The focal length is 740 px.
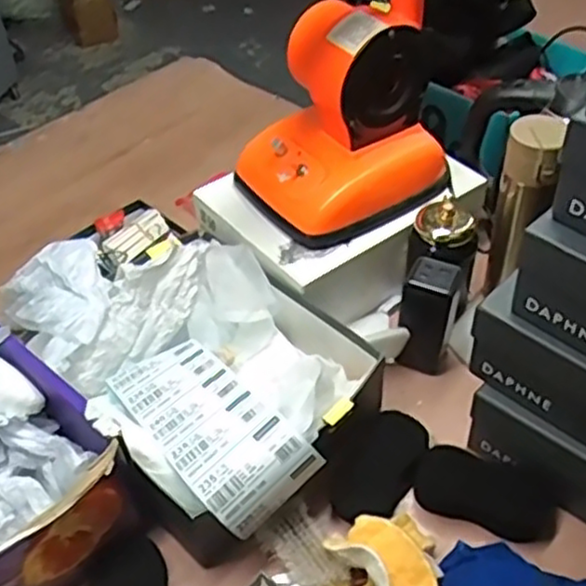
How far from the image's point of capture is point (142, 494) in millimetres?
692

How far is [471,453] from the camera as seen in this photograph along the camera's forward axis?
74.7 cm

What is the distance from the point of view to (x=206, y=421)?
68.4 cm

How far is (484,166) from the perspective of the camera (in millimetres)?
944

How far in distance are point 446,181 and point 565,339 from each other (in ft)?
1.091

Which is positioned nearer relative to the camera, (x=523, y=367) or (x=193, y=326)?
(x=523, y=367)

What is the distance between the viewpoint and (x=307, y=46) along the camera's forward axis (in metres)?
0.806

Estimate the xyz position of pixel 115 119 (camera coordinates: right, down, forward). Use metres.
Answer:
(-0.302, -0.296, 1.277)

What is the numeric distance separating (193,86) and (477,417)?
0.845 metres

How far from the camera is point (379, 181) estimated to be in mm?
837

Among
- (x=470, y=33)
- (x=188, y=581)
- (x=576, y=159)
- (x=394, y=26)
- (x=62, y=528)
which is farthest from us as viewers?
(x=470, y=33)

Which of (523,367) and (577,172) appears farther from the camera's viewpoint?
(523,367)

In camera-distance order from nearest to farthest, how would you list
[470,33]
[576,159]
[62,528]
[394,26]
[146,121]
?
[576,159] < [62,528] < [394,26] < [470,33] < [146,121]

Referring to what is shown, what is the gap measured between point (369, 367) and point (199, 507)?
8.98 inches

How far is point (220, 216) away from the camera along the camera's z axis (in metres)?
0.882

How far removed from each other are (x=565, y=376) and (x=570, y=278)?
0.100 metres

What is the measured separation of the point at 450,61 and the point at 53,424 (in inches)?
26.92

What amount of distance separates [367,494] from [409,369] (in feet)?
0.540

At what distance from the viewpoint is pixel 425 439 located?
752 mm

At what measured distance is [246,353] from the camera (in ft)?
2.682

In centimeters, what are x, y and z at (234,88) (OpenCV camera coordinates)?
(-10.1, -35.6, 130.3)

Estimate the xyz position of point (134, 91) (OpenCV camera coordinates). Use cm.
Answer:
(-27.8, -35.3, 131.5)

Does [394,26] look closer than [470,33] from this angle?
Yes
